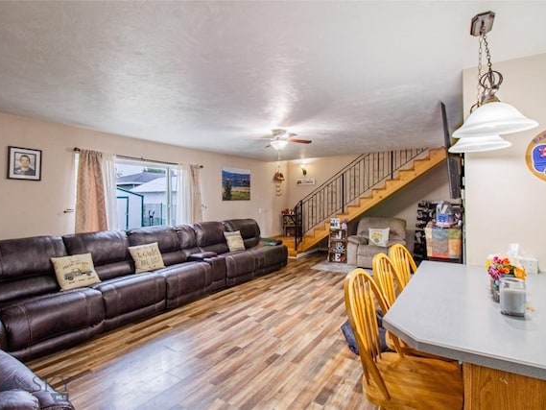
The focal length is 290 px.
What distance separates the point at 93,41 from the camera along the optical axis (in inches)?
70.1

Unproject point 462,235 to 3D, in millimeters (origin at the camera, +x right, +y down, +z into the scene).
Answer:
(1776, 288, 2747)

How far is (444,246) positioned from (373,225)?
11.9 ft

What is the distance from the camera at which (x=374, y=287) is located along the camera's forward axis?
1.58m

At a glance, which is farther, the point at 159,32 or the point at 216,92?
the point at 216,92

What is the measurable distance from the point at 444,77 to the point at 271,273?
421 centimetres

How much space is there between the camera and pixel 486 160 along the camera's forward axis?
224 centimetres

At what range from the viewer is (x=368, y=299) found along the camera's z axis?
1536 mm

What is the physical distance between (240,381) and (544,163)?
2.73 m

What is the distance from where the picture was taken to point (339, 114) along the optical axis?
346cm

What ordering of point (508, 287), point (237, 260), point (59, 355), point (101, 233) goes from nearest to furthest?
point (508, 287) → point (59, 355) → point (101, 233) → point (237, 260)

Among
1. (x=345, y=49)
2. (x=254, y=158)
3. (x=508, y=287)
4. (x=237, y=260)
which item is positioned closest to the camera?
(x=508, y=287)

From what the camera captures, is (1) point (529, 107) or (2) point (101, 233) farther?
(2) point (101, 233)

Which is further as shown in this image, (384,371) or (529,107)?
(529,107)

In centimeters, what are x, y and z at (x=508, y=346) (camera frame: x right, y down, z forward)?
(81, 48, 101)

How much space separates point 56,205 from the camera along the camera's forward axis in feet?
12.0

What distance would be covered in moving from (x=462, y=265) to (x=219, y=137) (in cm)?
365

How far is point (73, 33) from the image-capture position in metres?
1.68

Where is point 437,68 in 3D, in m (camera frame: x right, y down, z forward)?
(1.28, -1.06, 2.28)

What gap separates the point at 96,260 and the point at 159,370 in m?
1.83

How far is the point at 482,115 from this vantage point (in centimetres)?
151

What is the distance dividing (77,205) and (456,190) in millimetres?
4450

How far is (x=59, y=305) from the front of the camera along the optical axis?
2.61 m
